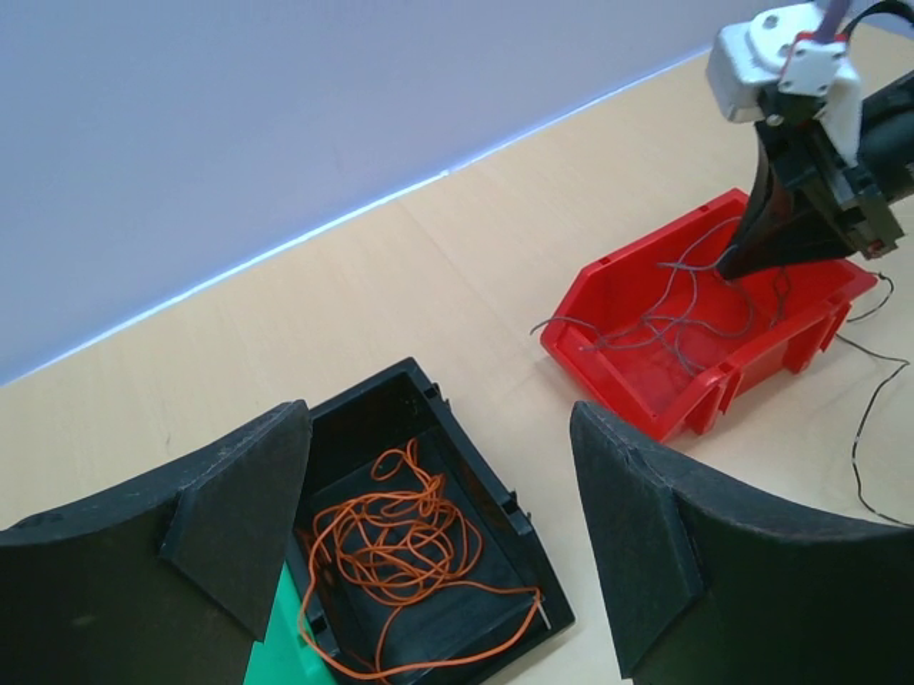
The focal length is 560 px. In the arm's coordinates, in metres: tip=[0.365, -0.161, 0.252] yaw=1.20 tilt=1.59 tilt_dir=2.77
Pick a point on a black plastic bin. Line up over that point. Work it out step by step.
Black plastic bin: pixel (397, 406)
Spot straight below the gripper: (507, 609)
Gap right in the image ~ -0.066 m
Gap up in the image ~ 0.130 m
Image right, in the arm's axes = (cos(yaw), sin(yaw)) = (cos(1.20), sin(1.20)) = (0.362, 0.932)
Image up, in the arm's axes = (-sin(yaw), cos(yaw)) = (-0.932, 0.362)
Move = gap right * image right + gap up * image up = -0.066 * (0.362, 0.932) + 0.130 * (-0.932, 0.362) = (-0.145, -0.014) m
Goal = tip + move = (0.365, -0.161) + (-0.145, -0.014) = (0.220, -0.175) m
Distance to move = sqrt((-0.145)**2 + (-0.014)**2) = 0.146 m
Lined up to begin with (within 0.02 m)? 0.146 >= 0.02, so no
